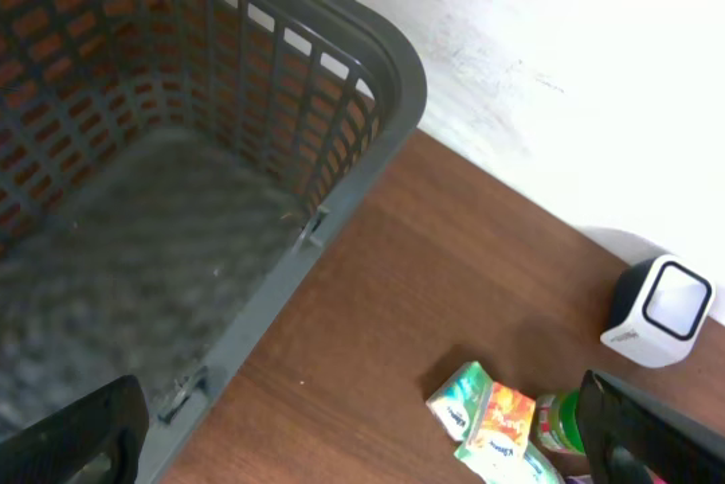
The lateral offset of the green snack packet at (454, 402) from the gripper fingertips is 3.8 inches to the right.
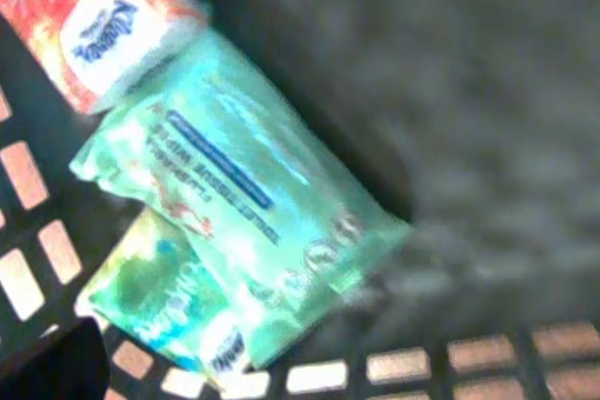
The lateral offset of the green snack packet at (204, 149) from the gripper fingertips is 2.5 inches to the left.
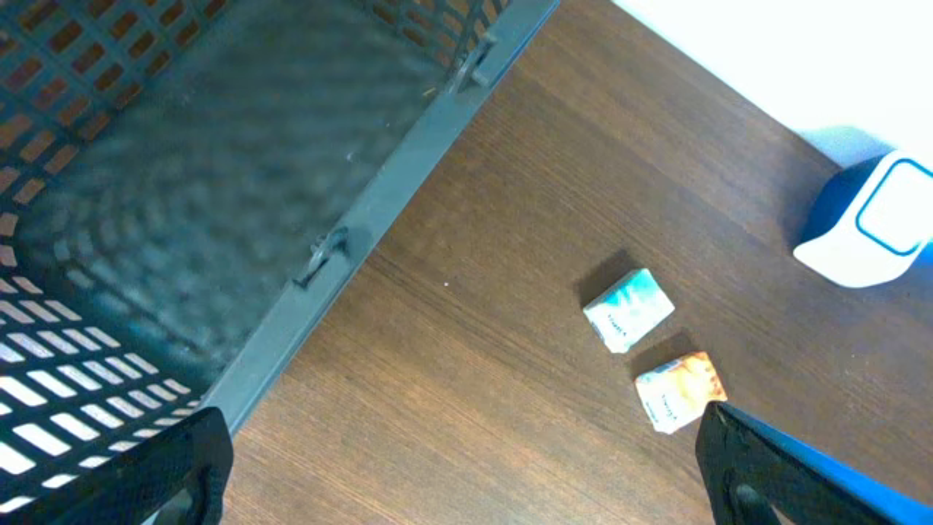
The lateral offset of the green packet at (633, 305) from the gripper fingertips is 6.3 inches to the right.
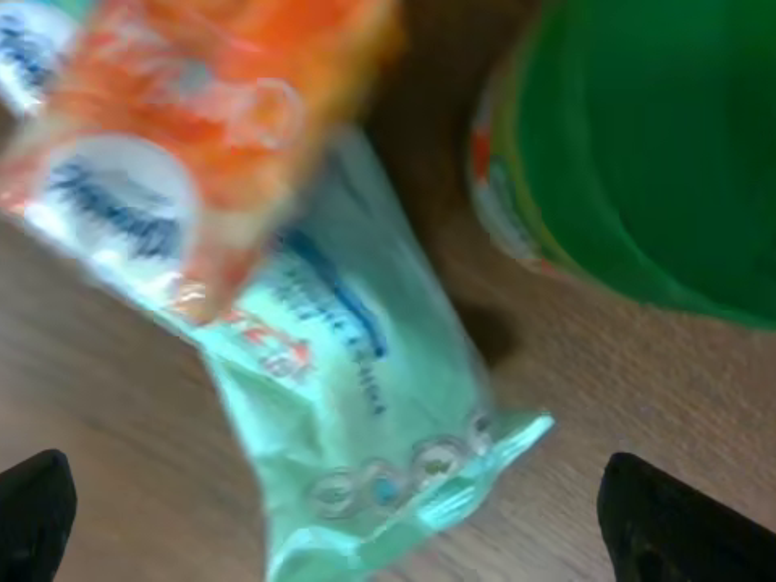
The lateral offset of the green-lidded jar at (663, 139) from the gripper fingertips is 1.6 inches to the right.
